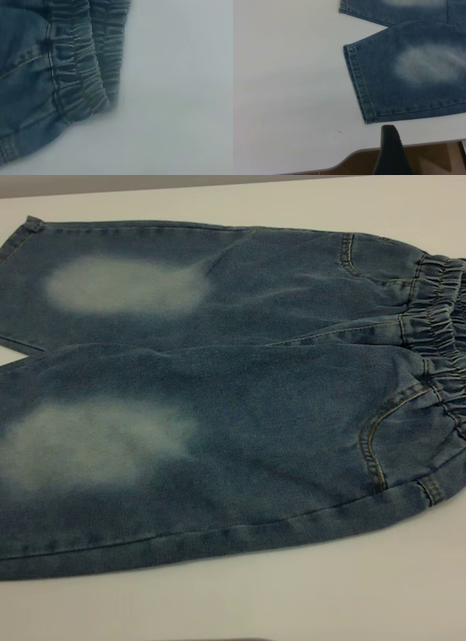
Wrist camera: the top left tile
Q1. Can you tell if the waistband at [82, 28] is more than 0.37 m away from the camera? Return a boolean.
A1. True

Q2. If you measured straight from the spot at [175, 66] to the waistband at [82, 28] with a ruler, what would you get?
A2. 0.090 m.

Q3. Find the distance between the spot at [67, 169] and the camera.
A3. 0.446 m.

